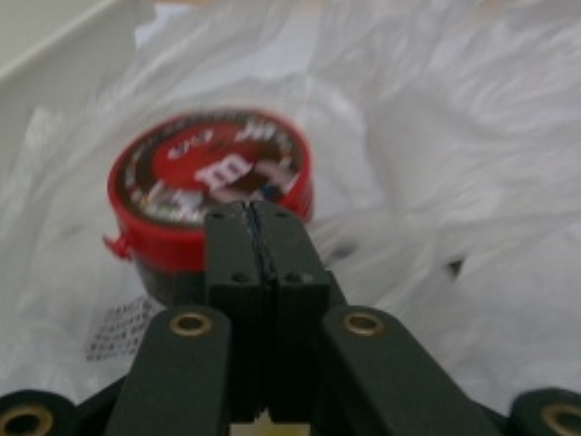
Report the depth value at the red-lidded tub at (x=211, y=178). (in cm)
14.9 cm.
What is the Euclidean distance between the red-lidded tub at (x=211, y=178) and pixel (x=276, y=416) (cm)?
I get 8.0 cm.
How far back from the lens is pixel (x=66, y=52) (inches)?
Close to 9.3 in.
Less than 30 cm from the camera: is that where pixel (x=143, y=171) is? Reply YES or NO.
YES
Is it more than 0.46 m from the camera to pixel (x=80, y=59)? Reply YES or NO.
NO
